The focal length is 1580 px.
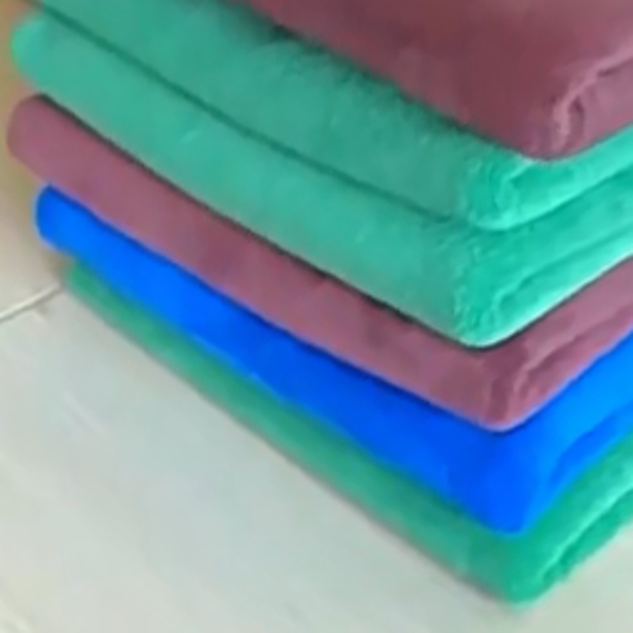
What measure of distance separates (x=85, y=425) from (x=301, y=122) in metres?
0.141

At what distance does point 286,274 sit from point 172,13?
71 millimetres

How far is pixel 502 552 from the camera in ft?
1.307

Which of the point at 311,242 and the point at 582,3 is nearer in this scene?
the point at 582,3

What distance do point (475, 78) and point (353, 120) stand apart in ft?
0.158

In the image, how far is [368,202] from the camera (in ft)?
1.202

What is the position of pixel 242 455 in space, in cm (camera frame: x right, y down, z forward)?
(-2.2, 4.1, 46.6)

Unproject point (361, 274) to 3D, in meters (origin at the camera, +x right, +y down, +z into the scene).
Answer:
(0.011, -0.010, 0.377)

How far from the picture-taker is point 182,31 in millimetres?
400

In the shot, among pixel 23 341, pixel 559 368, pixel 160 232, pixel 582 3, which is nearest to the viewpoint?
pixel 582 3

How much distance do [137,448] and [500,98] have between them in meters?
0.195

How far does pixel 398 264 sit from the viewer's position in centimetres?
36.5

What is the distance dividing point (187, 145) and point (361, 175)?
0.067 metres

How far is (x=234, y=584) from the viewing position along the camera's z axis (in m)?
0.434

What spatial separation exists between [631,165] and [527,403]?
6.1 centimetres

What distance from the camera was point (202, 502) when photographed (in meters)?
0.453

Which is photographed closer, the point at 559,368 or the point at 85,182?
the point at 559,368

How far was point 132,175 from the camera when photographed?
43.1 cm

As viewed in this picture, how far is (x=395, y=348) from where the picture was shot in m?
0.383

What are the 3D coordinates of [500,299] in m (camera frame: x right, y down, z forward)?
(0.041, -0.004, 0.352)

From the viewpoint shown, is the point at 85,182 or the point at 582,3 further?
the point at 85,182

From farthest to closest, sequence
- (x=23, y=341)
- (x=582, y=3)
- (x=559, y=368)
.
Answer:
(x=23, y=341), (x=559, y=368), (x=582, y=3)

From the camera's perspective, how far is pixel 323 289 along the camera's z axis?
15.41 inches
